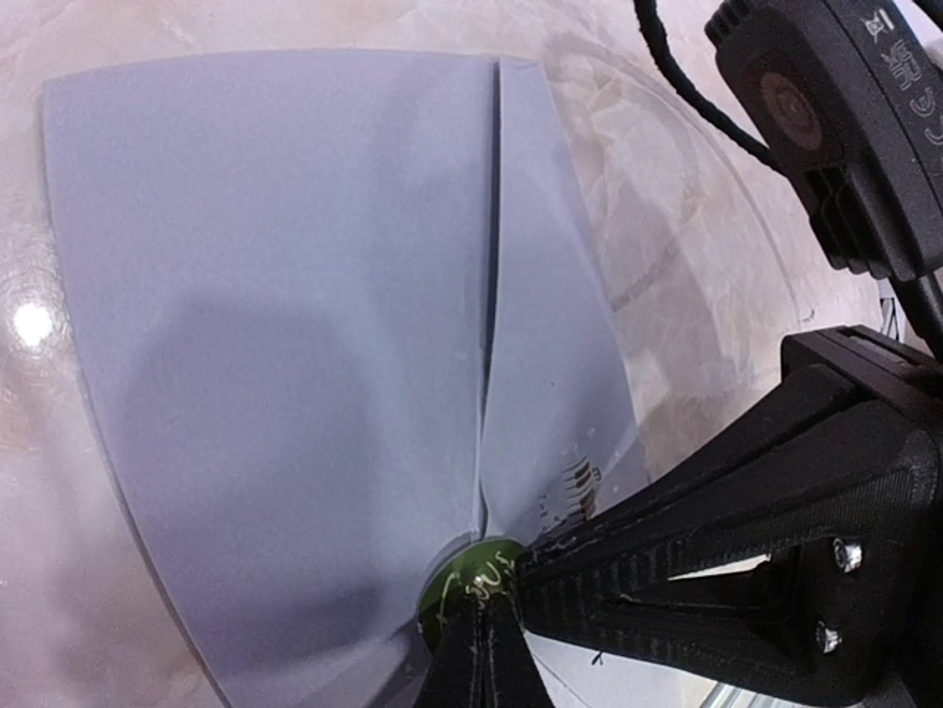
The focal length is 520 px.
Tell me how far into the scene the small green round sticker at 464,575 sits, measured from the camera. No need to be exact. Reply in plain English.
Its depth is about 9 cm.
